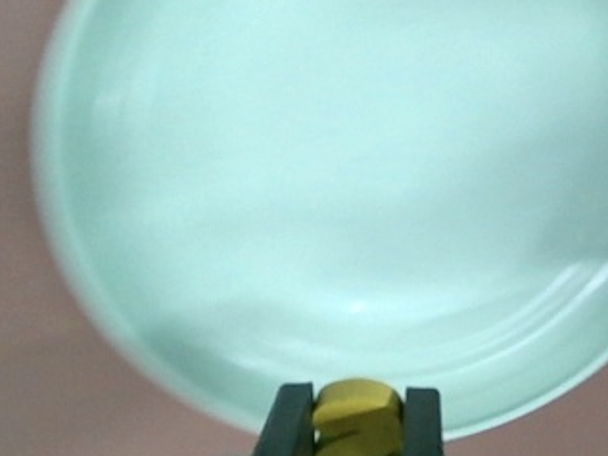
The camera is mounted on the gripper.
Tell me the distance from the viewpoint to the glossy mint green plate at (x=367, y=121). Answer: 0.232 m
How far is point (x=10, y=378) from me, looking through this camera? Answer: 0.289 m
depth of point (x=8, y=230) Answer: 0.261 m
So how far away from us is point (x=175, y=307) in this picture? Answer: 0.255 m
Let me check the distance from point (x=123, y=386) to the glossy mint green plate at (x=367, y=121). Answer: 0.137 m
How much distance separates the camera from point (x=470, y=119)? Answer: 0.230 m
